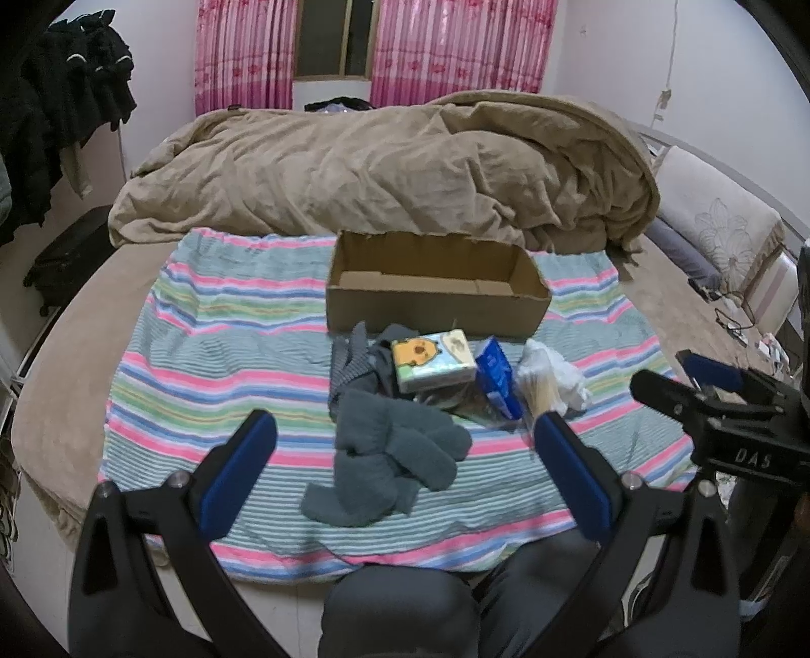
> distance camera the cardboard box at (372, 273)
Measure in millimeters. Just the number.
430
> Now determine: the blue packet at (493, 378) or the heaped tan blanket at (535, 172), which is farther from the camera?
heaped tan blanket
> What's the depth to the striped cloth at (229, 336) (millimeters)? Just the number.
322
